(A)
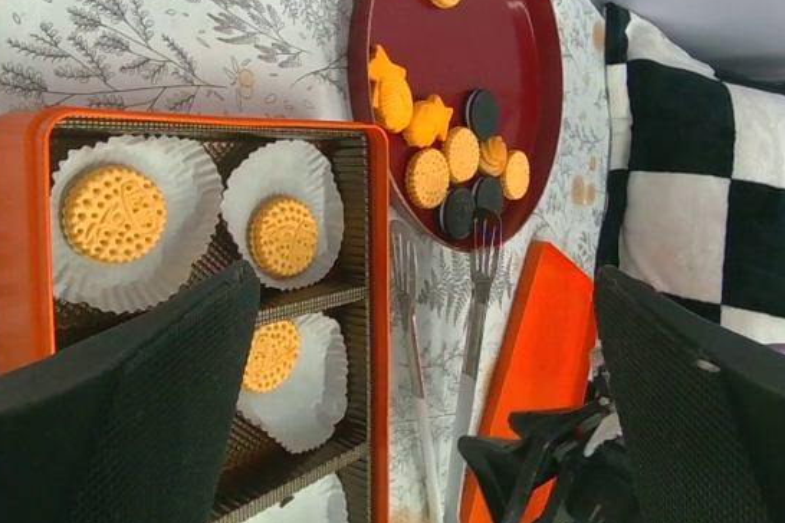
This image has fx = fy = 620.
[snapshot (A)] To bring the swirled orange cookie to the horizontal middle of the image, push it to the right.
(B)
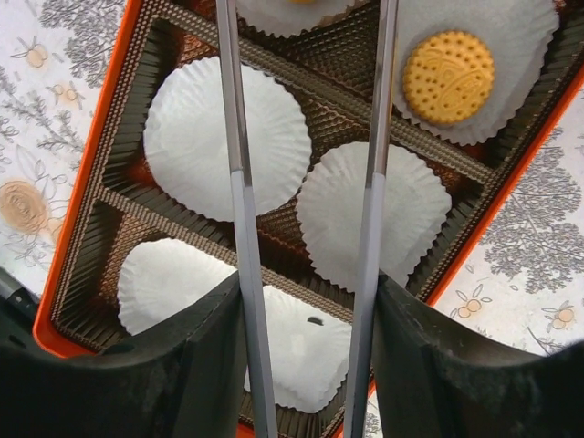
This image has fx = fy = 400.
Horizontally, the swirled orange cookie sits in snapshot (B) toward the right.
